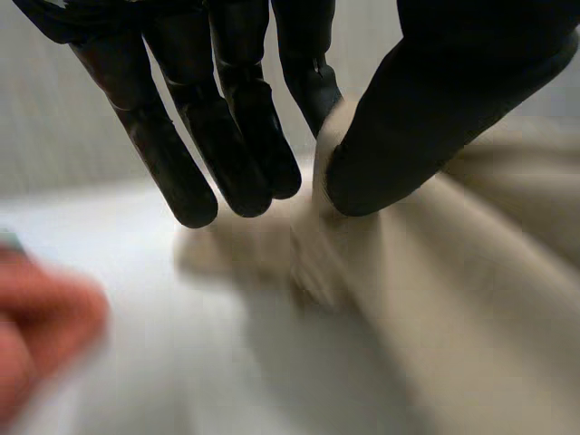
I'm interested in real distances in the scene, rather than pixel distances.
From the spot at pixel [125, 152] to the spot at pixel [4, 292] it is 0.428 metres.
Of the pair the spot at pixel [213, 136] and the spot at pixel [38, 380], the one farther out is the spot at pixel [38, 380].
The scene depth at the spot at pixel [335, 33] is 0.683 metres.
The nearer to the camera, of the spot at pixel [125, 152] and the spot at pixel [65, 309], is the spot at pixel [65, 309].
As far as I can tell, the spot at pixel [4, 292] is 0.234 metres from the camera.
Looking through the camera, the spot at pixel [352, 84] is about 0.738 metres away.
